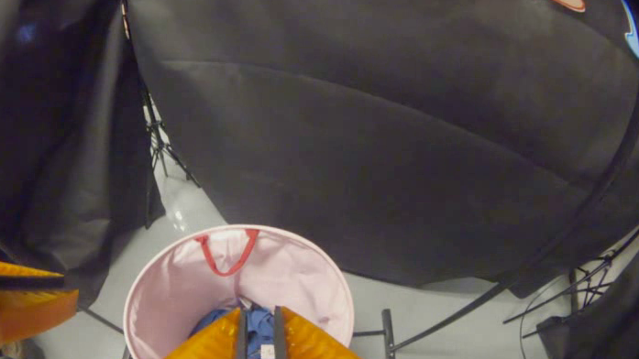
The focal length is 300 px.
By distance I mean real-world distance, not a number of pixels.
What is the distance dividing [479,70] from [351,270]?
0.636 meters

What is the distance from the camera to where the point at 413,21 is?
1.296 ft

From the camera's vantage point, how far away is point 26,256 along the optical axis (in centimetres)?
46.8

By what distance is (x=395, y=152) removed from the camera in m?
0.531

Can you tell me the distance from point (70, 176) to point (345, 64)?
69.4 cm

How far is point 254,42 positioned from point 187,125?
29.3 centimetres

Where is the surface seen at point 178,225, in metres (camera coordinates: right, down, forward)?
(-0.397, 0.149, 0.747)

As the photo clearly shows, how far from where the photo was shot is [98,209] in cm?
58.6

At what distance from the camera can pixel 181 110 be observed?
0.630 meters

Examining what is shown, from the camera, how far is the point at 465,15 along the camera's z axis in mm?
354

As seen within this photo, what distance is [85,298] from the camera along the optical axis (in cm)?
54.8

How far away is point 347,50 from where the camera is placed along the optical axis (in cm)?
45.8

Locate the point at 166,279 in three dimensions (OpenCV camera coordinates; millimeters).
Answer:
(-229, 176, 377)

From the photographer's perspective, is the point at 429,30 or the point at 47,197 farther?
the point at 47,197

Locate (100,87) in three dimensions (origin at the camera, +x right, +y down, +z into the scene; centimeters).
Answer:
(-50.3, -26.5, 51.7)

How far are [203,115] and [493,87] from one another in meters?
0.599

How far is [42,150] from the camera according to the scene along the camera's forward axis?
437 mm

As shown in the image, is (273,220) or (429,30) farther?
(273,220)

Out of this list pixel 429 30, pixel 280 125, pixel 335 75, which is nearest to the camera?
pixel 429 30

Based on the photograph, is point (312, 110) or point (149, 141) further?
point (149, 141)

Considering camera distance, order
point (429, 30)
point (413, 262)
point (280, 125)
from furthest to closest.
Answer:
point (413, 262) > point (280, 125) > point (429, 30)

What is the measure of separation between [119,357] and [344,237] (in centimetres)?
67.0

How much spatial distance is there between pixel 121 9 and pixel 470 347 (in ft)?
4.530
